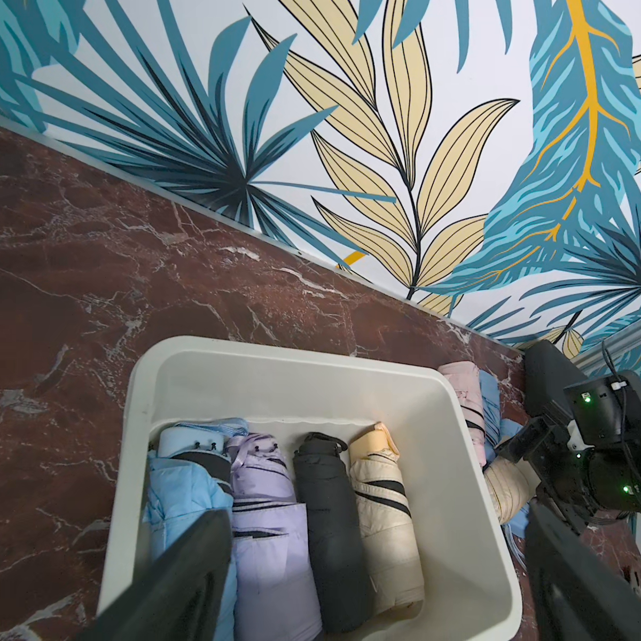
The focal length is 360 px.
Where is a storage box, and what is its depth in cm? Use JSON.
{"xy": [295, 382], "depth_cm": 32.0}
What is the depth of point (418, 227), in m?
0.609
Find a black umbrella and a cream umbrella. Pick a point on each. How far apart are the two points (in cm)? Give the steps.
Black umbrella: pixel (334, 527), depth: about 34.0 cm
Cream umbrella: pixel (383, 511), depth: about 36.8 cm
Difference in the image plane: about 4.7 cm
Depth difference = 36.8 - 34.0 = 2.8 cm
Total distance = sqrt(difference in the image plane^2 + depth difference^2) = sqrt(4.7^2 + 2.8^2) = 5.5 cm
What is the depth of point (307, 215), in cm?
57.1
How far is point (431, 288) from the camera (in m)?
0.717
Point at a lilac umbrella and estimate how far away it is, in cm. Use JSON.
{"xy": [267, 533], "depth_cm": 30.0}
